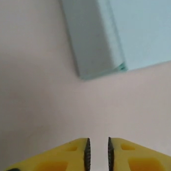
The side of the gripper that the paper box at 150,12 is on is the right.
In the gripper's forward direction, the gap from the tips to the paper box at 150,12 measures 6.1 cm.
